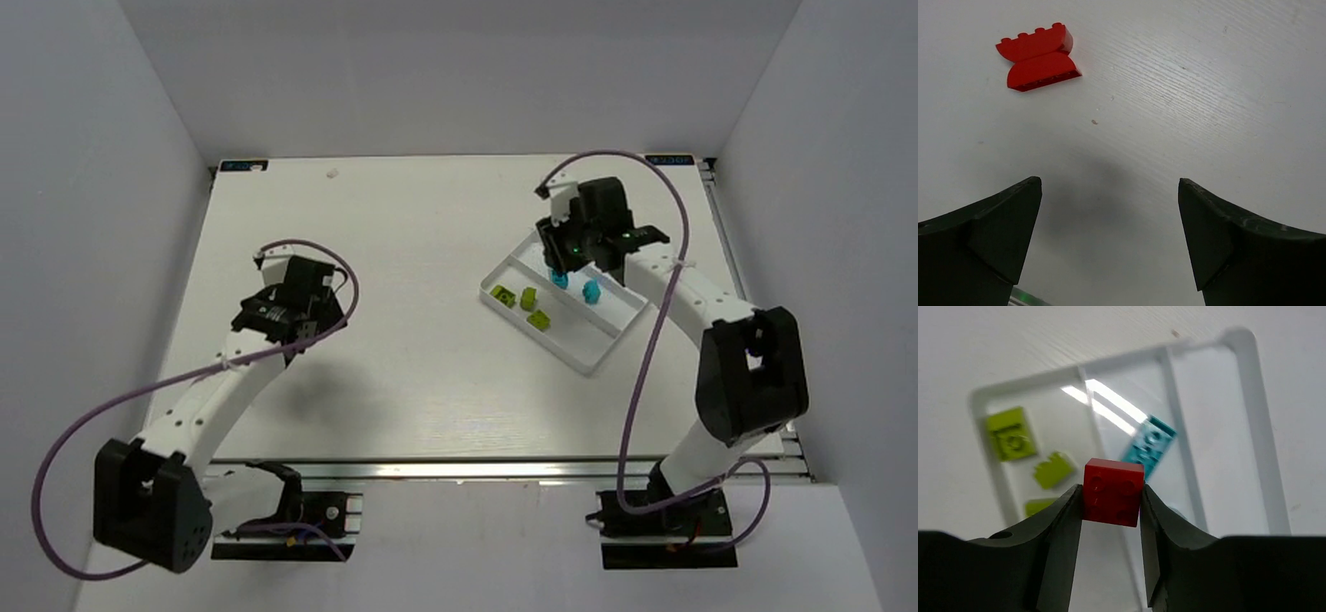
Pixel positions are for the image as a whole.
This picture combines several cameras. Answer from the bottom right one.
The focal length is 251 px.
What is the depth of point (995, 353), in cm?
24.4
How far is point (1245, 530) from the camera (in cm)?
27.8
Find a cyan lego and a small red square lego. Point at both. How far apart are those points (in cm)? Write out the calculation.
Cyan lego: at (1150, 446), depth ~ 24.3 cm
Small red square lego: at (1113, 492), depth ~ 13.3 cm
Difference across the image ~ 4.5 cm
Depth difference = 24.3 - 13.3 = 11.0 cm
Distance = sqrt(difference across the image**2 + depth difference**2) = sqrt(4.5**2 + 11.0**2) = 11.9 cm
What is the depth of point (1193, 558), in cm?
4.5
